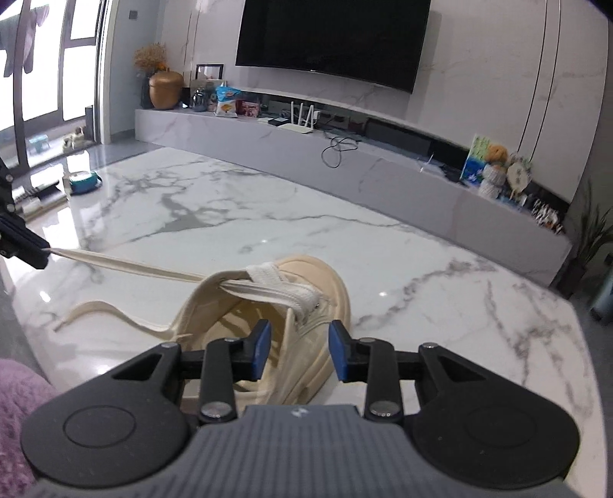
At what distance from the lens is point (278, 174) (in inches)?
67.70

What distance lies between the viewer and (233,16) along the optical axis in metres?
1.539

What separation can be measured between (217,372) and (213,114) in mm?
2126

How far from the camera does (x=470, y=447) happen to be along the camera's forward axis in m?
0.037

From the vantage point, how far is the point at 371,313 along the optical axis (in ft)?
1.104

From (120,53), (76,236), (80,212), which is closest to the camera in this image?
(76,236)

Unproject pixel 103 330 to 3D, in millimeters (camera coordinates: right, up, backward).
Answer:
(-209, -76, -244)

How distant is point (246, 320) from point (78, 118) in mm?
3648

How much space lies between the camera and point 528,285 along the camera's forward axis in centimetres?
44.8

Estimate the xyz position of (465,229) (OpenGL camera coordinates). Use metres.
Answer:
(0.897, 0.158, -1.381)

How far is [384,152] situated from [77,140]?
9.318ft

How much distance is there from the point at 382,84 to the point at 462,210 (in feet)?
2.712

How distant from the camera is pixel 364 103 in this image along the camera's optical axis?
1.546 metres

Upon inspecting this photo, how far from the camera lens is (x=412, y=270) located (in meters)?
0.425

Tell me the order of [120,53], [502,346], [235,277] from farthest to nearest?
[120,53], [502,346], [235,277]

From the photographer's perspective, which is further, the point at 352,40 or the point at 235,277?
the point at 352,40

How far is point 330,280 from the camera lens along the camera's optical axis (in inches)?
11.08

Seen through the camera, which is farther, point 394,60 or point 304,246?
point 394,60

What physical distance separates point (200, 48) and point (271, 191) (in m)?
2.125

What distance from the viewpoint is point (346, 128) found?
169.2cm

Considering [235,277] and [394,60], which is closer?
[235,277]

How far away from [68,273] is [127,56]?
271.5cm

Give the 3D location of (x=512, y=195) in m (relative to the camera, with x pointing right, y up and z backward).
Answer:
(1.192, 0.353, -1.269)
